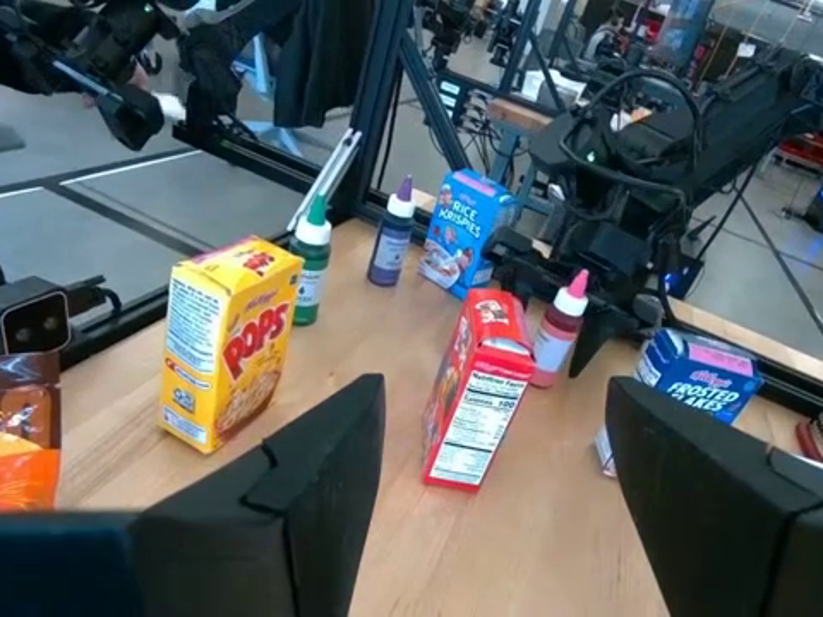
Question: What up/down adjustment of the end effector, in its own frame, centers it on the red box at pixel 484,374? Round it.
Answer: 4 inches down

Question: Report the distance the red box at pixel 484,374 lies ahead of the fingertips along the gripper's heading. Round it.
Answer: about 8 inches

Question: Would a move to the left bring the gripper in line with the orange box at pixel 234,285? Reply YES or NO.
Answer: YES

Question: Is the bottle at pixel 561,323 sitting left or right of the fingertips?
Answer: right

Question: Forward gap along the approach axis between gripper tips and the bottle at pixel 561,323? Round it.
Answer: about 14 inches

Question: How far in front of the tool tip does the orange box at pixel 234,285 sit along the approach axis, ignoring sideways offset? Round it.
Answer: about 8 inches

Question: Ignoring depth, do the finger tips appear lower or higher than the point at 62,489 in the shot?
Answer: higher

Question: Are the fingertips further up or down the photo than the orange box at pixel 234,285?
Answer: down

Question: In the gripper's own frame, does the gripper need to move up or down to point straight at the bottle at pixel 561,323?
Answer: down

